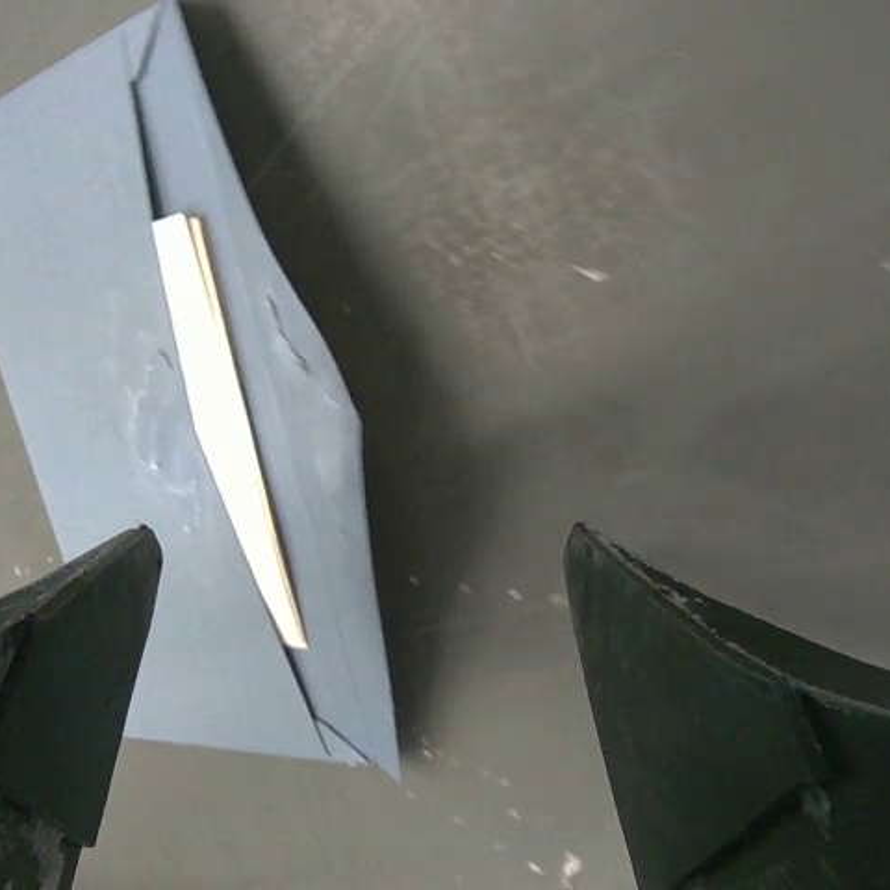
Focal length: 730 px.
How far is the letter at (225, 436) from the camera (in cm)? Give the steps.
Physical size ≈ 12.1 cm
Opposite edges: (170, 215), (271, 616)
Apparent size = sqrt((271 - 170)^2 + (616 - 215)^2) = 414 px
Distance from the camera = focal length * physical size / apparent size = 730 * 12.1 / 414 = 21.3 cm
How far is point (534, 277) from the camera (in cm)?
16.1
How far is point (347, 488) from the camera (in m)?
0.198
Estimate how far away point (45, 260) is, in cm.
22.7
